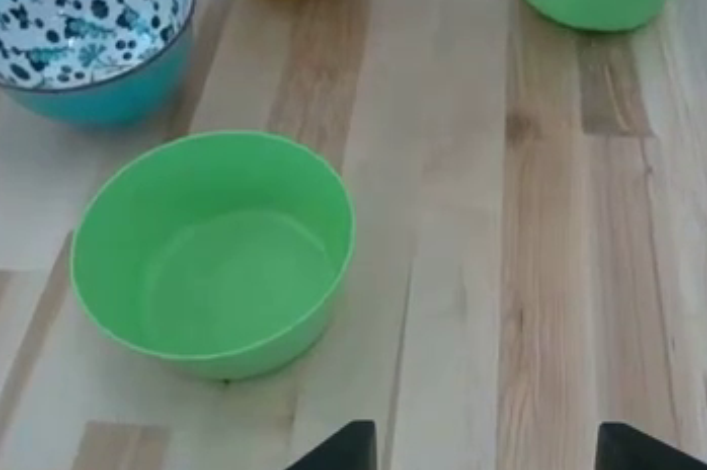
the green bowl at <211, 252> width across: 4.4 inches.
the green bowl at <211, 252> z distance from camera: 12.7 inches.
